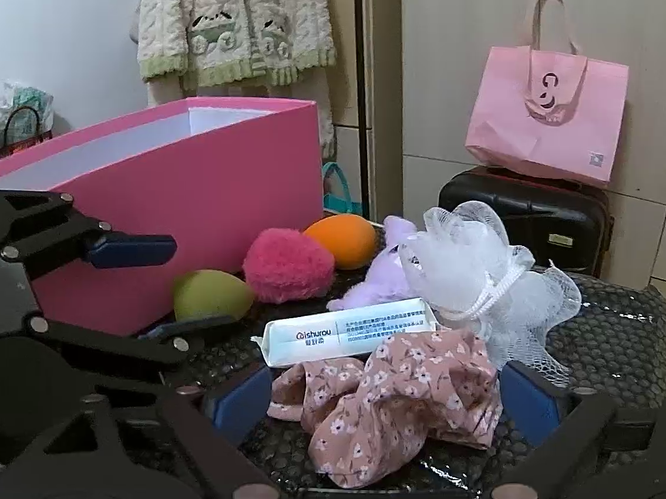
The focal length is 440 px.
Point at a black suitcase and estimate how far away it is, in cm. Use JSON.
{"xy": [532, 216], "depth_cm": 80.6}
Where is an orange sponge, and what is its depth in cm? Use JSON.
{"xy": [341, 240], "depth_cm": 29.9}
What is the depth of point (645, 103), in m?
0.774
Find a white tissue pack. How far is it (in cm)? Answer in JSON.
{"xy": [344, 337], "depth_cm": 19.8}
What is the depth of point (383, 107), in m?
1.285
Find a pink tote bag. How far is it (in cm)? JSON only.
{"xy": [547, 117], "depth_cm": 79.8}
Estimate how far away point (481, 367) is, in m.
0.162
